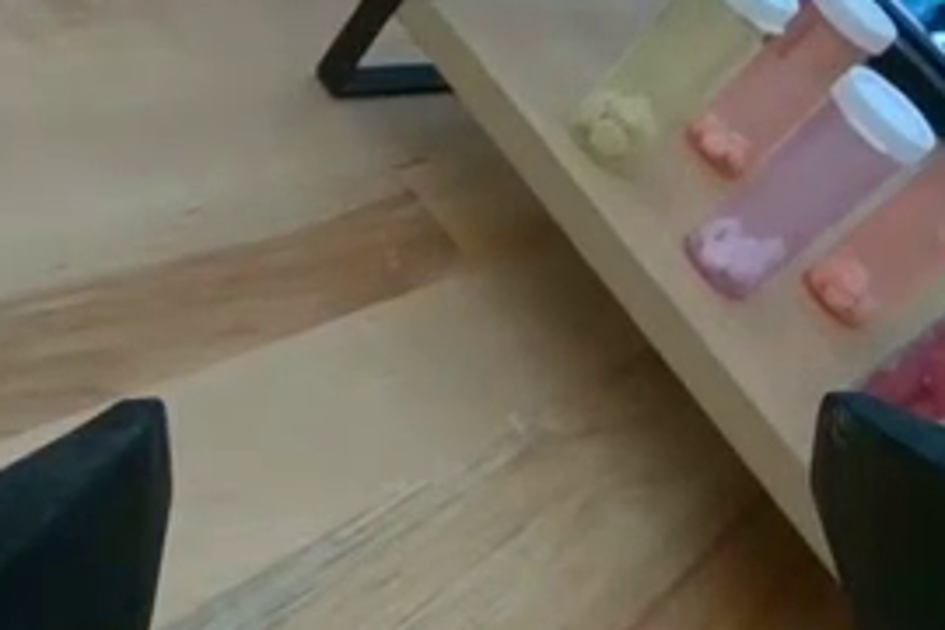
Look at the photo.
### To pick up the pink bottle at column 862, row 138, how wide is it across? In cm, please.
Just about 2.1 cm.

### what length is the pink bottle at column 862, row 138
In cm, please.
I'd say 6.5 cm.

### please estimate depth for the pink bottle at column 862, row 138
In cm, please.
Somewhere near 26.3 cm.

